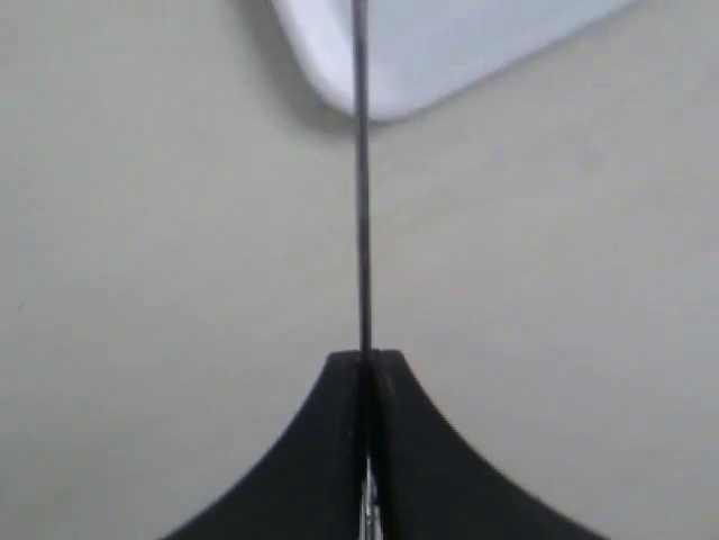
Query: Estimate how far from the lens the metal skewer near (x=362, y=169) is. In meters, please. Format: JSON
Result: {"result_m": 0.207}
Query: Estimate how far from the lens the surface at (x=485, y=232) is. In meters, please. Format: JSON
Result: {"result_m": 0.207}
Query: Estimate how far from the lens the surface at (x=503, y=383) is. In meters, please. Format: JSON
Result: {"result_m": 0.213}
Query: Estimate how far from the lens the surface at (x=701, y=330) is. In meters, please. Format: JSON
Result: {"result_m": 0.202}
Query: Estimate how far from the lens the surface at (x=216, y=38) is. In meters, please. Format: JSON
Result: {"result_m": 0.208}
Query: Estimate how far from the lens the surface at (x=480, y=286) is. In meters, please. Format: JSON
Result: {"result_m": 0.210}
